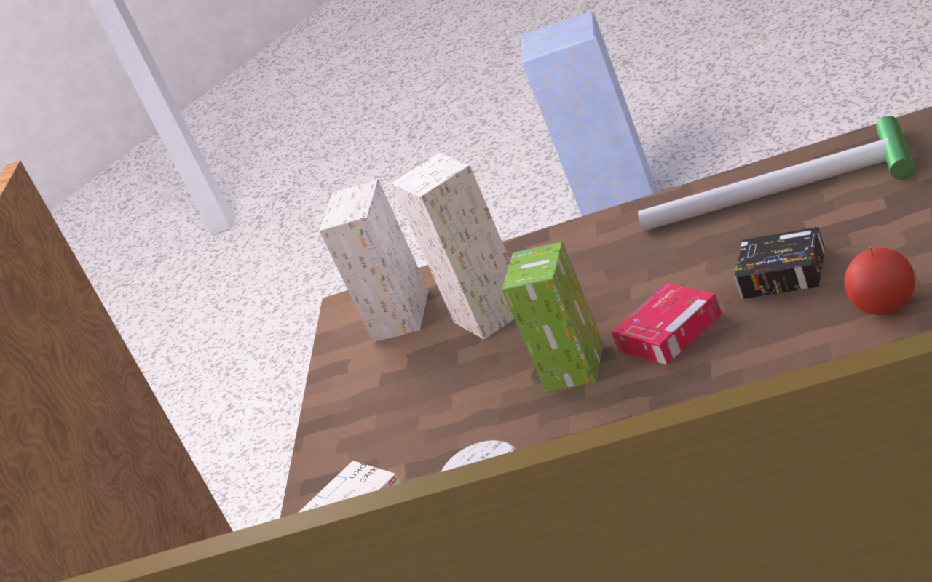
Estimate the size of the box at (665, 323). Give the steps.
Actual span ≈ 10.3 cm
Endpoints: (631, 354), (702, 291)
Apparent span = sqrt((702 - 631)^2 + (354 - 291)^2) = 95 px
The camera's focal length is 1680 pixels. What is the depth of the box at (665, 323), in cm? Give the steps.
Distance from the camera = focal length * actual span / apparent span = 1680 * 10.3 / 95 = 182.1 cm
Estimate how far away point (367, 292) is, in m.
1.983
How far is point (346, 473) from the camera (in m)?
1.529
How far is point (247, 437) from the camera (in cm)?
378.8
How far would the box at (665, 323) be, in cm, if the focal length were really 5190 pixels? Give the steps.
Distance from the camera = focal length * actual span / apparent span = 5190 * 10.3 / 95 = 562.7 cm
